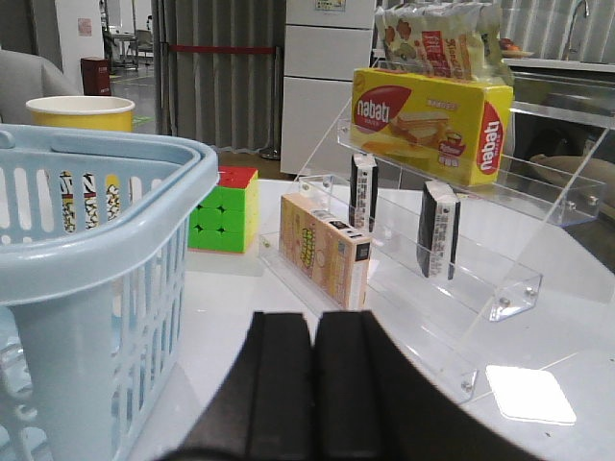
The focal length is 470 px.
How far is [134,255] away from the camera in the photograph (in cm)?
21.3

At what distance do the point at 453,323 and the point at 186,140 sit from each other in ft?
1.046

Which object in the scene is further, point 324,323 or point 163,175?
point 163,175

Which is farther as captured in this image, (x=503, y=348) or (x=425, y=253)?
(x=503, y=348)

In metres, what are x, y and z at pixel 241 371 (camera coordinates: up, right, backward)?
(-0.028, -0.012, -0.089)

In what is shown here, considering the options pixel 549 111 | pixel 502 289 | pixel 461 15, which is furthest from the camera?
pixel 461 15

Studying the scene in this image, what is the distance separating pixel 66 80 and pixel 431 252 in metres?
1.654

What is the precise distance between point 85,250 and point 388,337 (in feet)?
0.461

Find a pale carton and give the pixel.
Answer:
[323,247]

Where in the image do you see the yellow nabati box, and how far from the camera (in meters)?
[428, 120], 0.471 meters

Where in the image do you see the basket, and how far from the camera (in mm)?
(106,259), 199 mm

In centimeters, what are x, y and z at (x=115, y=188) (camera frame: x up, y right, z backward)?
(2.5, -15.4, -38.9)

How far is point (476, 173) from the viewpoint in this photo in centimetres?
43.9

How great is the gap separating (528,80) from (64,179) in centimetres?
40.6

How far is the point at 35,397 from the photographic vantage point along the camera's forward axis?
0.225 metres

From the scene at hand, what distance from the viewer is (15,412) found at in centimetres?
23.0

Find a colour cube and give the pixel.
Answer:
(222, 208)

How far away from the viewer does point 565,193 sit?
1.178ft

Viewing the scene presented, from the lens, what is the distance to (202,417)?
7.6cm

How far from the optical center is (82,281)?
19.3 cm

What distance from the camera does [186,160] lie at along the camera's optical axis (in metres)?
0.367
